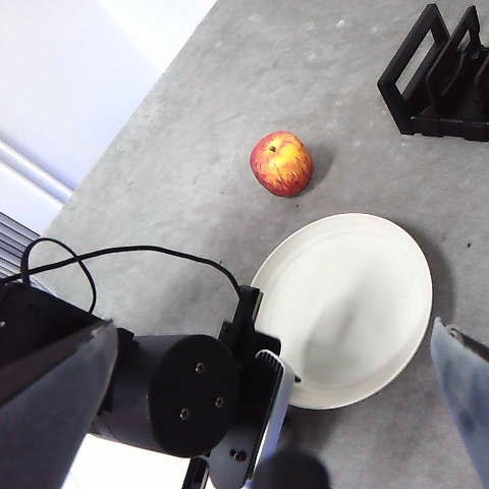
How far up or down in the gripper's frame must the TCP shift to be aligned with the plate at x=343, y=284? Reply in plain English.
Move 13.6 centimeters down.

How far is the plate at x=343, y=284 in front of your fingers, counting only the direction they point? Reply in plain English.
Roughly 30.4 centimeters ahead of the tips.

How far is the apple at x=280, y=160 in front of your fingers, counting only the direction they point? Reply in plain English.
Roughly 41.2 centimeters ahead of the tips.

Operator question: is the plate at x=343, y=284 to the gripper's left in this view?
no

